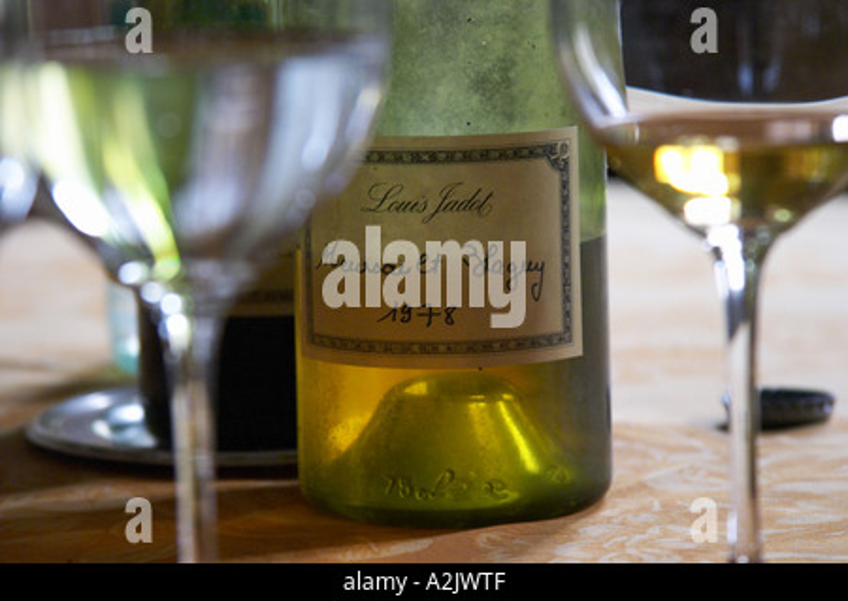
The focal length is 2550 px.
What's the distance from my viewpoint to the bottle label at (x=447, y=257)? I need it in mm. Somewhere near 660 mm.
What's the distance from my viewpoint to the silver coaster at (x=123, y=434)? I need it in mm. Somewhere near 751 mm.
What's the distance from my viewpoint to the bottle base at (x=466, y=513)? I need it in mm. Somewhere near 671 mm.
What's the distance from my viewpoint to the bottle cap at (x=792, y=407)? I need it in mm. Somewhere near 755 mm.
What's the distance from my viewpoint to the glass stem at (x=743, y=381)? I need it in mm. Somewhere near 589 mm.
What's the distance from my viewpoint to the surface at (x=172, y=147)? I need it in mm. Somewhere near 522 mm.
